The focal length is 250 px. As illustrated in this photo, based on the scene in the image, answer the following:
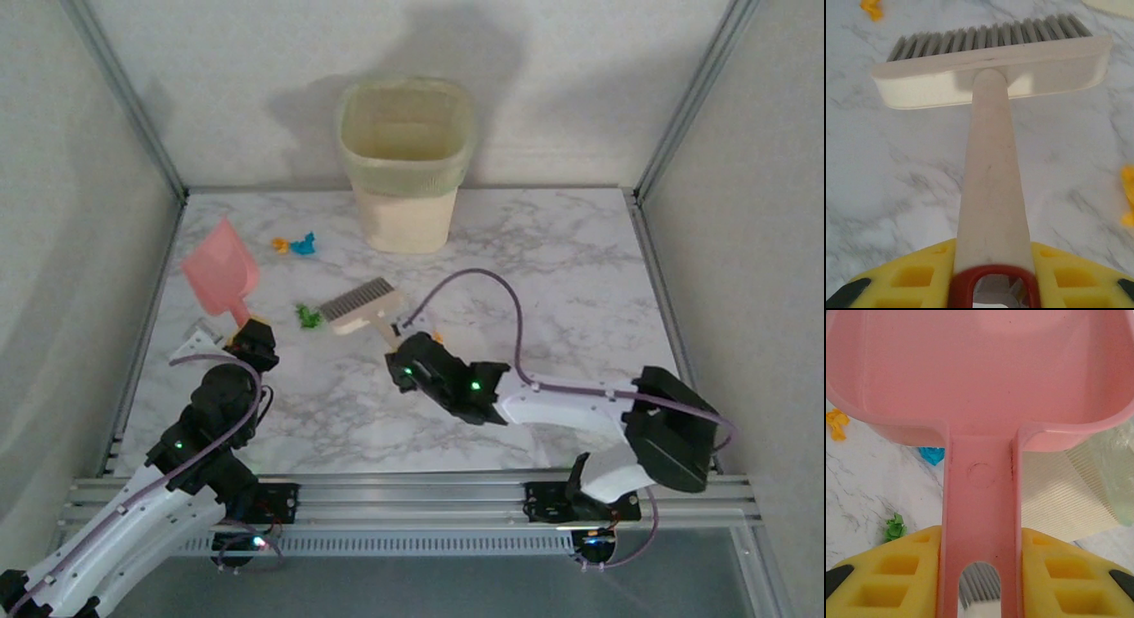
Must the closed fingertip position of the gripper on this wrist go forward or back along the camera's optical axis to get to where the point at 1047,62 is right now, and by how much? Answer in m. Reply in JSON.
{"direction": "forward", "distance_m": 0.055}

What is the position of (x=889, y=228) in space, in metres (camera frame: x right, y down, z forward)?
(-0.082, 0.068, 0.234)

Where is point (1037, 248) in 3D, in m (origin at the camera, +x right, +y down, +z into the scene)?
(0.019, 0.031, 0.082)

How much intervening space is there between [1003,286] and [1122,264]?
15.9 cm

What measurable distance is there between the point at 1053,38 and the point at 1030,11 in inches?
7.66

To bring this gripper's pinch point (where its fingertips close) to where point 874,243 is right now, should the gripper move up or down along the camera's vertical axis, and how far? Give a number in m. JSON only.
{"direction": "down", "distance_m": 0.044}

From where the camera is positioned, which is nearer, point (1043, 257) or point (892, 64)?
point (1043, 257)

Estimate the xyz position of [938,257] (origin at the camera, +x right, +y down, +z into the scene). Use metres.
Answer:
(-0.013, 0.032, 0.077)

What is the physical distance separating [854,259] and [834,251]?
0.075 feet

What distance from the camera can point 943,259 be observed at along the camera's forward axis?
0.248 feet

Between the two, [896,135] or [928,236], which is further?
[896,135]

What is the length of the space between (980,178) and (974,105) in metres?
0.052

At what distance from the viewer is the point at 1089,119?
24.4 cm

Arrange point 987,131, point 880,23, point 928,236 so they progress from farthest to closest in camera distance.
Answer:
point 880,23
point 928,236
point 987,131

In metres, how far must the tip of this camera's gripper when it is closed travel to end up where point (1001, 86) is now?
0.087

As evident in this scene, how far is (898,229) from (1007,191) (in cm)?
17.6

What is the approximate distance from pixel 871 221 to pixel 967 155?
17.7 centimetres

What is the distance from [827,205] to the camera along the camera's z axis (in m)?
0.258

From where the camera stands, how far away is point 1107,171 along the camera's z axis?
217 mm

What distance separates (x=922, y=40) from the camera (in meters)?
0.197

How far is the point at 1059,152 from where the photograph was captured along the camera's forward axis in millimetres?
235

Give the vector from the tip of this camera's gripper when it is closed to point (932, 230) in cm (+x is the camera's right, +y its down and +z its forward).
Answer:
(-4.7, 3.1, 13.2)

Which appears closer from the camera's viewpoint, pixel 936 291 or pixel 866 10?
pixel 936 291

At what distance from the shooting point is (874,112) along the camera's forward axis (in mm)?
305

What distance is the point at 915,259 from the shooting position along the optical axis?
0.251 ft

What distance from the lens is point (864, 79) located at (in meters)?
0.335

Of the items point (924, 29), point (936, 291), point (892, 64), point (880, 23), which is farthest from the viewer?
point (880, 23)
